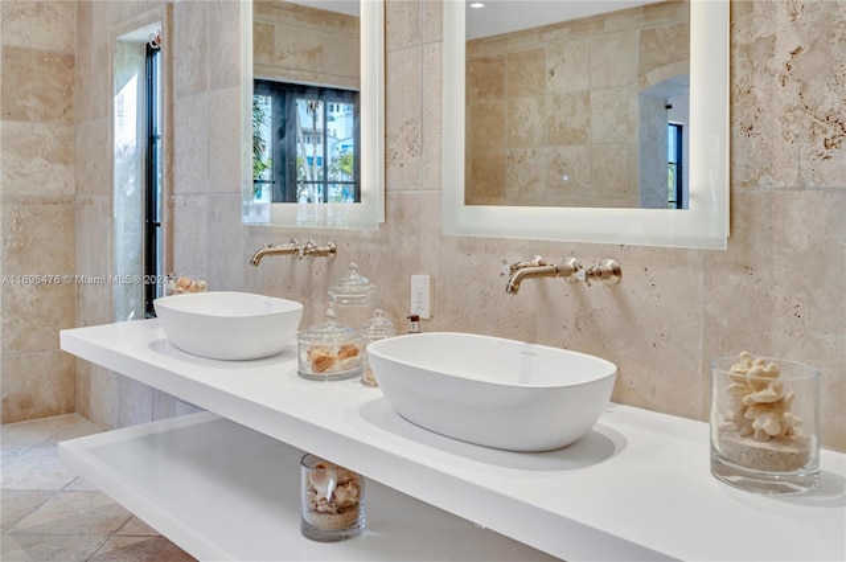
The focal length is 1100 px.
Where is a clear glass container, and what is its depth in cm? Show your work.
Pixel: (766, 423)
Edge pixels: (750, 355), (777, 492)
Apparent span = sqrt((777 - 750)^2 + (492 - 355)^2) = 140 px
True span: about 22.7 cm
Depth = focal length * true span / apparent span = 1100 * 22.7 / 140 = 178.4 cm
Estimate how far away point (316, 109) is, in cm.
277.8
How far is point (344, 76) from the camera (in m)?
2.678
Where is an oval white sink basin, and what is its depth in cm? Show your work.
Pixel: (492, 388)
Edge pixels: (373, 372), (606, 403)
Apparent span = sqrt((606 - 373)^2 + (403 - 372)^2) = 235 px
True span: about 41.4 cm
Depth = focal length * true span / apparent span = 1100 * 41.4 / 235 = 193.8 cm
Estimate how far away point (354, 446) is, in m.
1.977
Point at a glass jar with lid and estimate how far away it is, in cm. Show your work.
Pixel: (372, 336)
Edge pixels: (364, 384), (381, 311)
Apparent span = sqrt((381 - 364)^2 + (384 - 311)^2) = 75 px
True span: about 16.2 cm
Depth = focal length * true span / apparent span = 1100 * 16.2 / 75 = 237.6 cm
